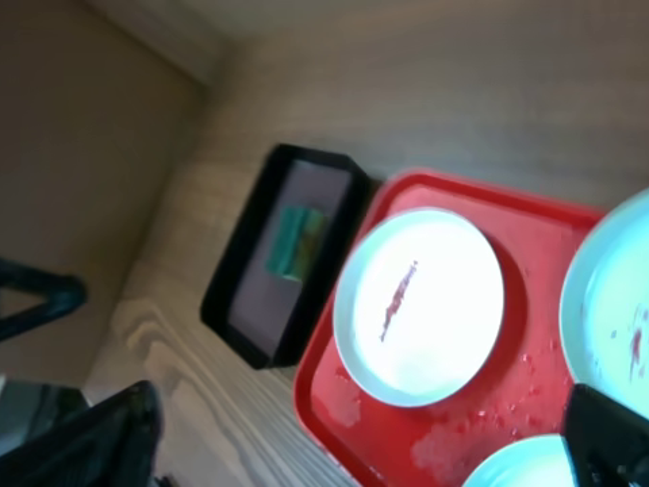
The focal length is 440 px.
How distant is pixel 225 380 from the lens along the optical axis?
59.8 centimetres

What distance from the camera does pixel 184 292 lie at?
29.35 inches

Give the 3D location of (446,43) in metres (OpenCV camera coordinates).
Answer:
(0.144, -0.234, 0.501)

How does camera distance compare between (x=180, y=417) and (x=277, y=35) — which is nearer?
(x=180, y=417)

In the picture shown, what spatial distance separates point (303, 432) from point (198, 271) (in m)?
0.355

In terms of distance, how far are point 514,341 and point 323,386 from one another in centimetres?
21.4

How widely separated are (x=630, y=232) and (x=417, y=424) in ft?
0.769

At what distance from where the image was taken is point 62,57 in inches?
32.17

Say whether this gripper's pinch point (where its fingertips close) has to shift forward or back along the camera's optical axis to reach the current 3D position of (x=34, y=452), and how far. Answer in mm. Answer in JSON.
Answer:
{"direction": "back", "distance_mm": 28}

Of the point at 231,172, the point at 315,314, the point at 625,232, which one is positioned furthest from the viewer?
the point at 231,172

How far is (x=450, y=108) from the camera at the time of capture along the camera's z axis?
467 mm

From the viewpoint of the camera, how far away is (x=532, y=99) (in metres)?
0.401

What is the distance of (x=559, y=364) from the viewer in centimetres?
31.6

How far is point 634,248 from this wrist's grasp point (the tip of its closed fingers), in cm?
28.6

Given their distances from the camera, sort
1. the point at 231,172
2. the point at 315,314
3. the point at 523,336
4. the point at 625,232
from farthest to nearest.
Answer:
1. the point at 231,172
2. the point at 315,314
3. the point at 523,336
4. the point at 625,232

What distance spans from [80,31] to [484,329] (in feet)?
2.841

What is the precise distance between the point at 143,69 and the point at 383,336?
75.5 cm

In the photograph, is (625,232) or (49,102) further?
(49,102)

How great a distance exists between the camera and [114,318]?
912 millimetres

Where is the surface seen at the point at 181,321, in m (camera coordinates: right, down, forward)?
(-0.226, 0.125, 0.724)

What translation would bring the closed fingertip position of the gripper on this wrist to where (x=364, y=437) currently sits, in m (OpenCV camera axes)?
(0.031, 0.151, 0.323)

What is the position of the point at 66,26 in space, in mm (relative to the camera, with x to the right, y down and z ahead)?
(-454, -385, 812)

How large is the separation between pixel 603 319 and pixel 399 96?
34.8 cm

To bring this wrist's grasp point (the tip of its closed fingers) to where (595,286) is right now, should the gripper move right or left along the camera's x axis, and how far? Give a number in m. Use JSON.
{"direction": "right", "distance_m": 0.189}

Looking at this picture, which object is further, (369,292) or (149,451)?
(369,292)

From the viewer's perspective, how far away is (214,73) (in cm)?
94.5

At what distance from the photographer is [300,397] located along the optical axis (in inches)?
18.89
